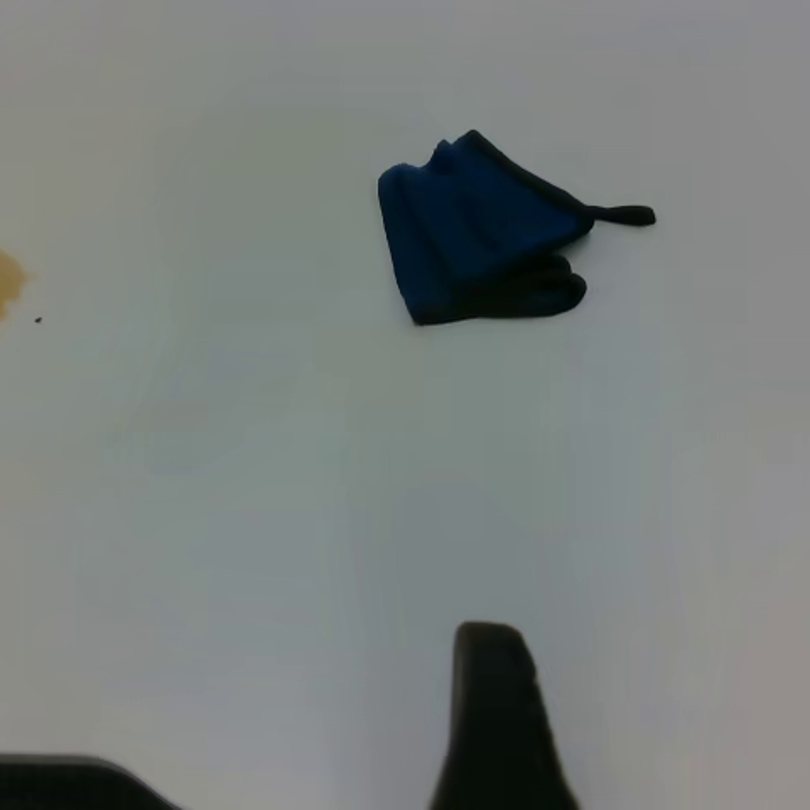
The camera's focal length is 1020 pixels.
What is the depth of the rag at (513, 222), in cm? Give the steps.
Actual span ~ 16.1 cm
Opposite edges: (386, 232), (653, 213)
Span in the image = sqrt((653 - 386)**2 + (232 - 213)**2) = 268 px
Depth = focal length * actual span / span in the image = 1020 * 16.1 / 268 = 61.3 cm
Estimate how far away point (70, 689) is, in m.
0.48
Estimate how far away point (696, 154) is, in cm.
64.8
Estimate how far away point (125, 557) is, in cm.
51.3
